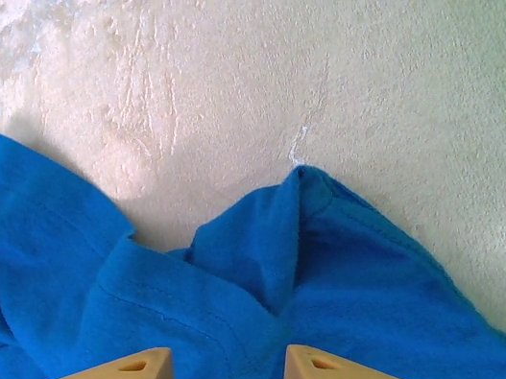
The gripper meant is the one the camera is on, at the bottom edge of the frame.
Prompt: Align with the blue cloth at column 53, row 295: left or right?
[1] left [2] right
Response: 1

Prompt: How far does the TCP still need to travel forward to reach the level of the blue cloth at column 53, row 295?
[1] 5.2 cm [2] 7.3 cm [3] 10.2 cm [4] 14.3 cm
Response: 1

